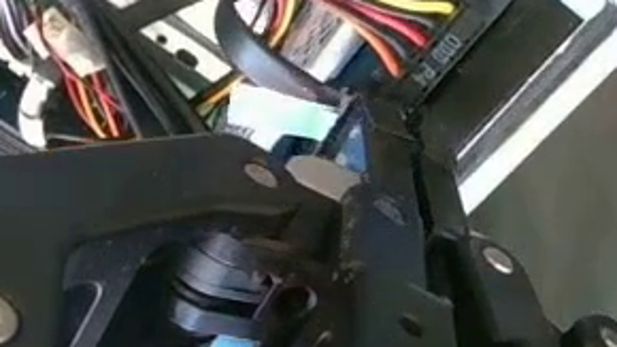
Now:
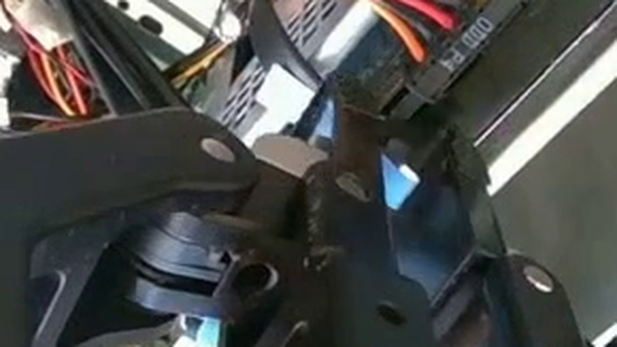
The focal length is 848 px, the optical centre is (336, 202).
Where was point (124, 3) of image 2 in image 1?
[162, 37]
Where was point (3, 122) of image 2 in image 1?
[39, 143]
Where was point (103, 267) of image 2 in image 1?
moved
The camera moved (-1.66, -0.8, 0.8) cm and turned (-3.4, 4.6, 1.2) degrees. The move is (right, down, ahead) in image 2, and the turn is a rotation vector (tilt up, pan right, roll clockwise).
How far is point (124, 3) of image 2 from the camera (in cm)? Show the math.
Match in image 1: (162, 37)
Lens distortion: small
With the camera's turn undone = (162, 37) rotated by (3.4, -4.6, -1.2) degrees = (83, -15)
Shift in x = 83 − 124 = -41 px
Pixels from centre = 83 − 336 = -253 px
Depth = (focal length × move right − pixels from centre × move ahead) ÷ shift = (848 × (-1.66) − (-253) × 0.8) ÷ (-41) = (-1407.68 − (-202.4)) ÷ (-41) = -1205.28 ÷ (-41) = 29.4 cm
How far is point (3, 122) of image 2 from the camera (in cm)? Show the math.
Match in image 1: (39, 143)
Lens distortion: small
With the camera's turn undone = (39, 143) rotated by (3.4, -4.6, -1.2) degrees = (-44, 97)
Shift in x = -44 − 3 = -47 px
Pixels from centre = -44 − 336 = -380 px
Depth = (focal length × move right − pixels from centre × move ahead) ÷ shift = (848 × (-1.66) − (-380) × 0.8) ÷ (-47) = (-1407.68 − (-304)) ÷ (-47) = -1103.68 ÷ (-47) = 23.5 cm
